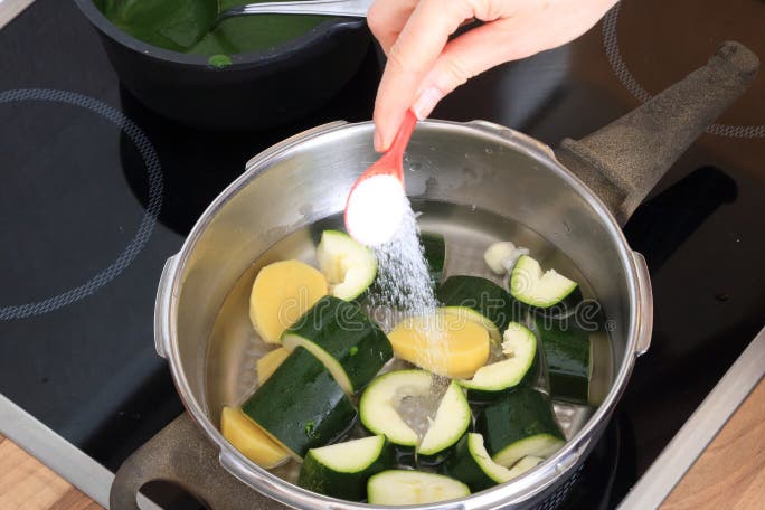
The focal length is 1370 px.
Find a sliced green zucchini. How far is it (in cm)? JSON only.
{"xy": [301, 404], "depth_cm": 69.1}
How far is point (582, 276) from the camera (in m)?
0.78
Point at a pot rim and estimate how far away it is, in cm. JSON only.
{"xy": [435, 509], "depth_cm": 61.3}
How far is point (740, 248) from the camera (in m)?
0.78
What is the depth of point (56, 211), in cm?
78.9
